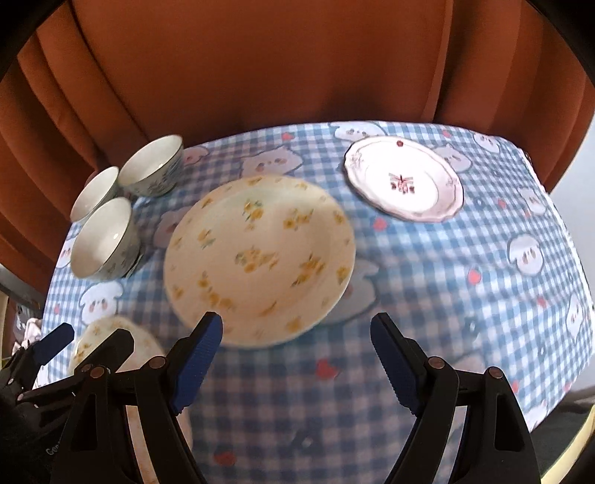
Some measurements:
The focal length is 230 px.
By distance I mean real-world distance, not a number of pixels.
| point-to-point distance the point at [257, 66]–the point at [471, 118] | 472 millimetres |
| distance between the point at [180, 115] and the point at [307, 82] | 239 millimetres |
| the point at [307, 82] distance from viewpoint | 311 millimetres |
